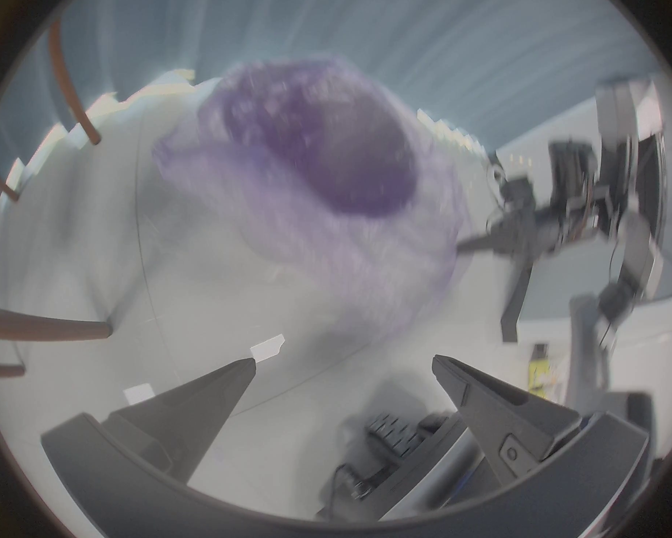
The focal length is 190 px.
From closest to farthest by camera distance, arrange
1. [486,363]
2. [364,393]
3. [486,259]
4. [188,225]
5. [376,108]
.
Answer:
[376,108]
[188,225]
[364,393]
[486,363]
[486,259]

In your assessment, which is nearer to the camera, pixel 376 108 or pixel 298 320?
pixel 376 108

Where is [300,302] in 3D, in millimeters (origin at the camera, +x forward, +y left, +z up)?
(343, 65, -61)

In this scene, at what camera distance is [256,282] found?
0.317m

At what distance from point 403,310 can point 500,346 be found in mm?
738

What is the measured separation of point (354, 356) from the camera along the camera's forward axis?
0.359 meters

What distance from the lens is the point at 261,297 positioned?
1.032 feet

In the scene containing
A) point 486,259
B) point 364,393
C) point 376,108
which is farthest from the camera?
point 486,259

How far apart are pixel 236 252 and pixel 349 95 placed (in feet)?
0.980

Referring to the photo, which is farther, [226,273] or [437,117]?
[437,117]

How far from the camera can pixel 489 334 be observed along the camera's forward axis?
0.649m

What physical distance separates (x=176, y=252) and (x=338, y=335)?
1.077ft

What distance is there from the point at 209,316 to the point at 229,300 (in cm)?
4.2

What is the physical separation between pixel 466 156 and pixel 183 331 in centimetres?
151.6

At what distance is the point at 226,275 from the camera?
29.6cm

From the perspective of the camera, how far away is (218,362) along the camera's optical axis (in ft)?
0.842

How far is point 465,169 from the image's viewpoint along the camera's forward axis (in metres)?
0.874

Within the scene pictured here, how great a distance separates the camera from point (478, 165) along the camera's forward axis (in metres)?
1.033

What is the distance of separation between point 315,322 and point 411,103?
91.6 centimetres

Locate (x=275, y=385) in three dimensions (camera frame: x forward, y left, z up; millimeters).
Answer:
(285, 104, -200)

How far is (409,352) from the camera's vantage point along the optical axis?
1.373 feet

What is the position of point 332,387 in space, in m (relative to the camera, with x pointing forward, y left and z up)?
(0.325, 0.007, -0.227)
